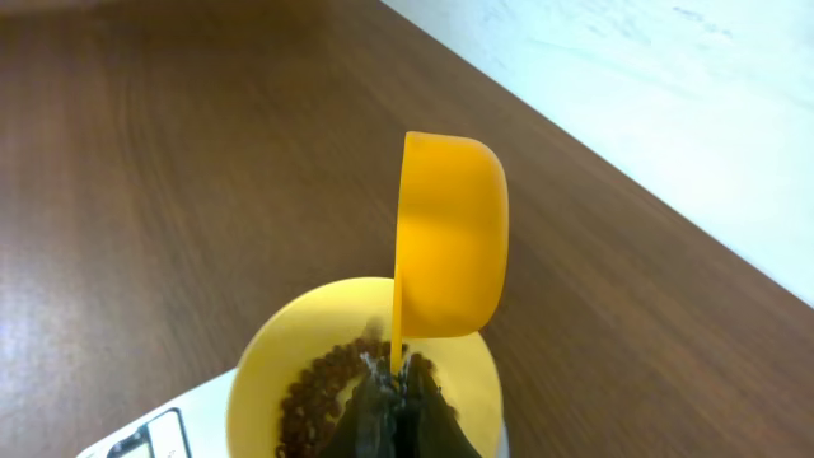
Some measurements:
Query: Is the bowl at (321, 322) sitting left or right of the fingertips?
Result: Left.
Query: How would you describe where the orange-yellow plastic scoop at (453, 196) is, relative to the fingers, on all three gripper axes? Say it as you would aloud.
Result: Right one centimetre, up four centimetres, forward two centimetres.
Query: If the end effector travels 14 centimetres straight along where it's pointed, does it stop short of the bowl at (321, 322)?
Result: No.
